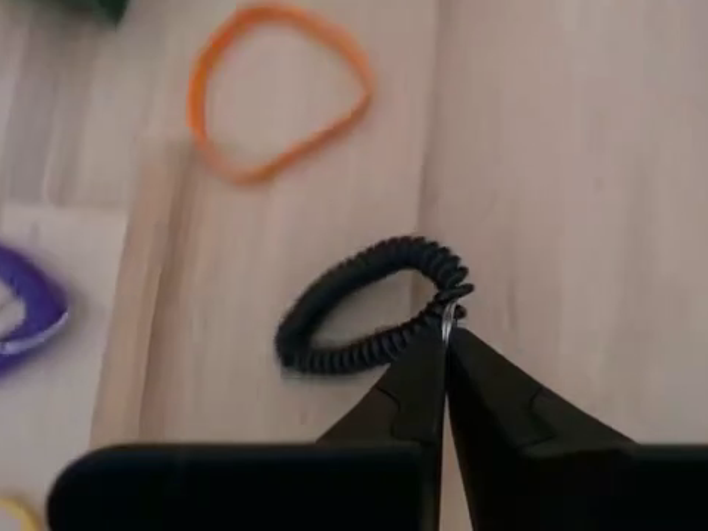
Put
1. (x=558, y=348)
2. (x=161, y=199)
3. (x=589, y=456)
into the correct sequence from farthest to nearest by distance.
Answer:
1. (x=161, y=199)
2. (x=558, y=348)
3. (x=589, y=456)

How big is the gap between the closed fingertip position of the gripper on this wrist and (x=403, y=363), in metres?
0.026

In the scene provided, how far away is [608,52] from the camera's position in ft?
0.499

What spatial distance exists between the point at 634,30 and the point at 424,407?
15.7 centimetres

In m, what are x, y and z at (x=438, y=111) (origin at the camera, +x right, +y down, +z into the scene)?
(0.028, -0.050, 0.155)

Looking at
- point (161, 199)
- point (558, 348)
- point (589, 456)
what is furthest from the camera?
point (161, 199)

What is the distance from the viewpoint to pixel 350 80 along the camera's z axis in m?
0.160

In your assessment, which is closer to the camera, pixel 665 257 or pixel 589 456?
pixel 589 456

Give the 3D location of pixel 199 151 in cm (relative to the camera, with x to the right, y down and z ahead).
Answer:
(-4.9, -3.7, 16.0)

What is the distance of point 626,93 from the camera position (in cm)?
14.9

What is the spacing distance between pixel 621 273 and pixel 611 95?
0.196 ft

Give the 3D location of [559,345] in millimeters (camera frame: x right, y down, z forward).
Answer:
(62, 24, 137)

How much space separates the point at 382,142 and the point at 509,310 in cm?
6.7

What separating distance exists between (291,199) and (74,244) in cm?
7.0

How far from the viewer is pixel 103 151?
0.538 ft

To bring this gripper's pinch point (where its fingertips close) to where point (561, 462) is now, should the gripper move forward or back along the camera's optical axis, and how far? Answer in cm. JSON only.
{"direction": "back", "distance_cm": 6.3}

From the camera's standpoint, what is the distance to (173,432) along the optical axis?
0.145 metres

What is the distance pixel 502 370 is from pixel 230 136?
12.0cm

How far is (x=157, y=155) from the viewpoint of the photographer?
162 millimetres

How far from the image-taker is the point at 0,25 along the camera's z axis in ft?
0.579

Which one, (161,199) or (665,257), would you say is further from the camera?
(161,199)

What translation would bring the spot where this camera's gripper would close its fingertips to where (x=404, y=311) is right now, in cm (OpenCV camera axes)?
(-0.6, -0.6, 3.6)

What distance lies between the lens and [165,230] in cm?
15.7

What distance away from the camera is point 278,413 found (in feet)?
0.469

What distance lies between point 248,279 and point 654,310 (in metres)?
0.125

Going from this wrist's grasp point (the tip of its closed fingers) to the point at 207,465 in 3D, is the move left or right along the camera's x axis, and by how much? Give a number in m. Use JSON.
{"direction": "left", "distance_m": 0.032}

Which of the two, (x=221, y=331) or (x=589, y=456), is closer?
(x=589, y=456)
